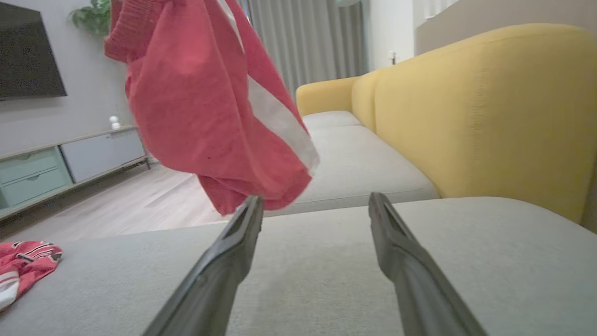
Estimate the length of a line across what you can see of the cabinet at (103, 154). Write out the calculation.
Actual size ≈ 31.4 cm
Opposite edges: (97, 136), (109, 170)
Size in pixels = √((109 − 97)² + (170 − 136)²) = 36 px
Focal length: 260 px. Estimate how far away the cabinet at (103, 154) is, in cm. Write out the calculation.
Depth = focal length × actual size / size in pixels = 260 × 31.4 / 36 = 226.8 cm
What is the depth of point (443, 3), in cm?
154.2
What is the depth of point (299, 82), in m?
3.580
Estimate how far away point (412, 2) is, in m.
1.592
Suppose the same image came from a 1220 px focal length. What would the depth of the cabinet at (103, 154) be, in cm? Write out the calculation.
Depth = focal length × actual size / size in pixels = 1220 × 31.4 / 36 = 1064.1 cm
